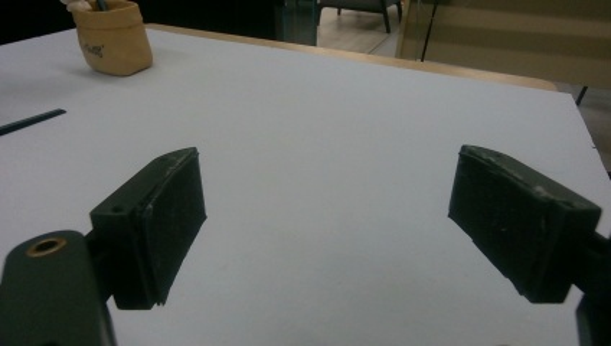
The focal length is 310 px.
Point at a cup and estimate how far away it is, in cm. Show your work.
Pixel: (114, 36)
Endpoints: (79, 45), (145, 28)
Apparent span = √((145 − 79)² + (45 − 28)²) = 68 px
Real span ≈ 8.2 cm
Depth = focal length × real span ÷ apparent span = 310 × 8.2 ÷ 68 = 37.4 cm
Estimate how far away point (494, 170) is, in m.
0.085
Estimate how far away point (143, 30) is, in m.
0.401
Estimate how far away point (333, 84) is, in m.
0.381
